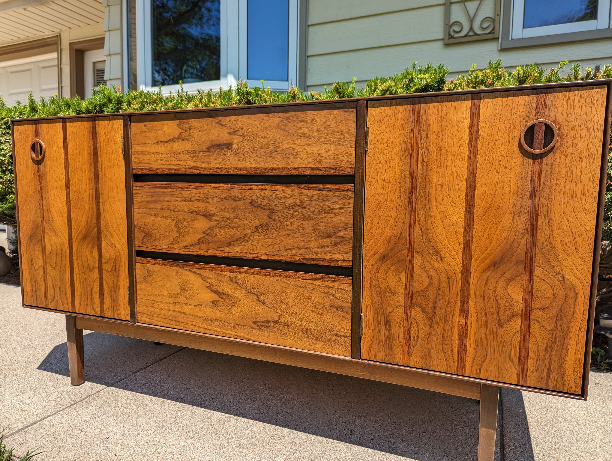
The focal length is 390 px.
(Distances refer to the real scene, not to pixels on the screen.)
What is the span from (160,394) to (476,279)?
1.46 metres

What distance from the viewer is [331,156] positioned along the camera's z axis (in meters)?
1.27

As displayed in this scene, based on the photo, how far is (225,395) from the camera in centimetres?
180

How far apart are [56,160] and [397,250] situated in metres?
1.48

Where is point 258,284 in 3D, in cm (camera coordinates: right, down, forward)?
(-17, 19, 141)

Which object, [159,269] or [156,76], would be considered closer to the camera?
[159,269]

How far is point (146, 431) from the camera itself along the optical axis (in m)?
1.51

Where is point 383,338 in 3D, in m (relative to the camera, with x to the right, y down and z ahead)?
(0.25, 0.34, 1.25)

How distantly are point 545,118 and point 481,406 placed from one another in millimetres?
860

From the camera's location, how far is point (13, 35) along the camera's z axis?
5914 millimetres

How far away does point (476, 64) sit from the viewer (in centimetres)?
290

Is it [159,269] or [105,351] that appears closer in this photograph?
[159,269]

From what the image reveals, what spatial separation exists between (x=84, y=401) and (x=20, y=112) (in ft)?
9.18

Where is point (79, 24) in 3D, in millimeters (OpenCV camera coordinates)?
(-3041, -2763, 5301)

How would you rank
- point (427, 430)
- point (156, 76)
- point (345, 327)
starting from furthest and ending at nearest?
1. point (156, 76)
2. point (427, 430)
3. point (345, 327)

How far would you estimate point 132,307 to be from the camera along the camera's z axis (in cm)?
162

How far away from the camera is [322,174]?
1.29 m

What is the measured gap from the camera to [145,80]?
153 inches

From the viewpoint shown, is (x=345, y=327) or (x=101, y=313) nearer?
(x=345, y=327)

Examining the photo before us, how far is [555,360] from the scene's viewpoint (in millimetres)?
1062

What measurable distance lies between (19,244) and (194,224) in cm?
96

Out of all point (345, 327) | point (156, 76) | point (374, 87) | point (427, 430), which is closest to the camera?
point (345, 327)

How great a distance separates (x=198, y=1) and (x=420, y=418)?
394cm
